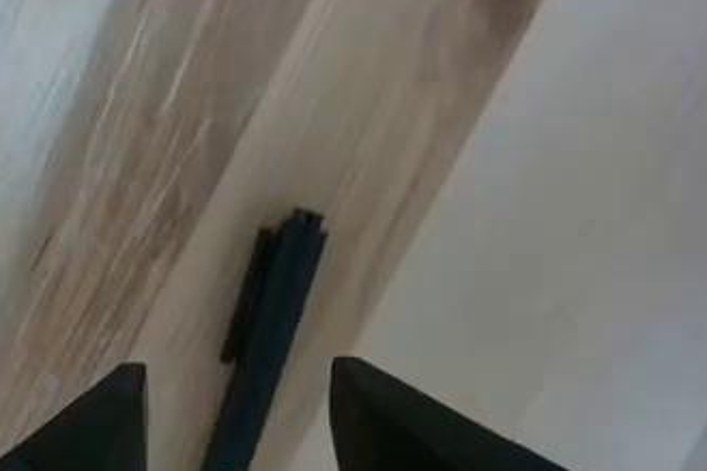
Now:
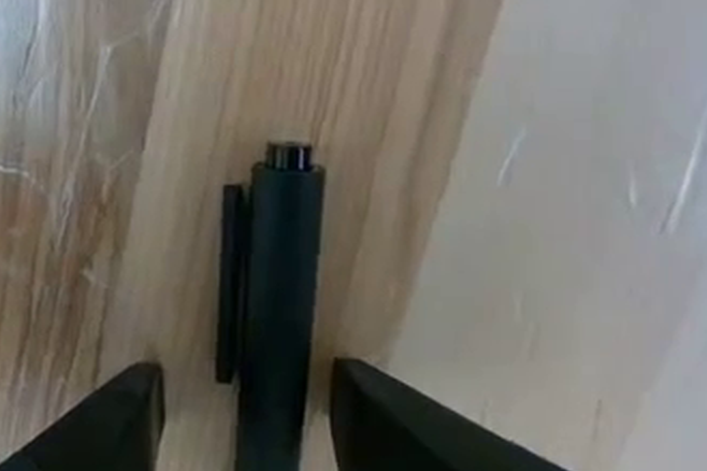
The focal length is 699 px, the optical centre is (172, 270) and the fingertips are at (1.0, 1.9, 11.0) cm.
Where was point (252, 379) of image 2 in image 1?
[246, 359]
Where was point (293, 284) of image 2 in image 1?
[288, 305]
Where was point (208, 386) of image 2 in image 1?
[213, 363]
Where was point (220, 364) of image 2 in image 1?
[225, 349]
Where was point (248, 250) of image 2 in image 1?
[265, 275]
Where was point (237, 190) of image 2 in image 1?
[268, 233]
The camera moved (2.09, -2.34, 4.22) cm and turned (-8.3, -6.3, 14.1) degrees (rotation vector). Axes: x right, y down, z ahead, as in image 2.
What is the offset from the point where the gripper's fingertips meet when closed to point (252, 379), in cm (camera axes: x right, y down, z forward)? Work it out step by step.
Match in image 1: (246, 359)
Lens distortion: small
Without the rotation = (246, 359) rotated by (8.3, 6.3, -14.1) degrees = (331, 228)
Shift in y = 228 - 379 = -151 px
Pixels from centre = 228 - 270 = -42 px
Depth = (focal length * move down - pixels from centre * move ahead) / shift = (699 * (-2.34) - (-42) * 4.22) / (-151) = (-1635.66 - (-177.24)) / (-151) = -1458.42 / (-151) = 9.7 cm
Right of the camera = (x - centre x) * depth / focal length = (252 - 172) * 9.7 / 699 = 1.1 cm
Down from the camera = (y - centre y) * depth / focal length = (379 - 270) * 9.7 / 699 = 1.5 cm
Offset = (right, down, depth) - fingertips = (1.1, 1.5, 9.7) - (1.0, 1.9, 11.0) = (0.1, -0.4, -1.3) cm
Between the fingers? yes
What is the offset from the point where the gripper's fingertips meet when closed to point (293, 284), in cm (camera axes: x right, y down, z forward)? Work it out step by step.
Match in image 1: (288, 305)
Lens distortion: small
Without the rotation = (288, 305) rotated by (8.3, 6.3, -14.1) degrees = (362, 164)
Shift in y = 164 - 284 = -120 px
Pixels from centre = 164 - 270 = -106 px
Depth = (focal length * move down - pixels from centre * move ahead) / shift = (699 * (-2.34) - (-106) * 4.22) / (-120) = (-1635.66 - (-447.32)) / (-120) = -1188.34 / (-120) = 9.9 cm
Right of the camera = (x - centre x) * depth / focal length = (293 - 172) * 9.9 / 699 = 1.7 cm
Down from the camera = (y - centre y) * depth / focal length = (284 - 270) * 9.9 / 699 = 0.2 cm
Offset = (right, down, depth) - fingertips = (1.7, 0.2, 9.9) - (1.0, 1.9, 11.0) = (0.7, -1.7, -1.1) cm
Between the fingers? no
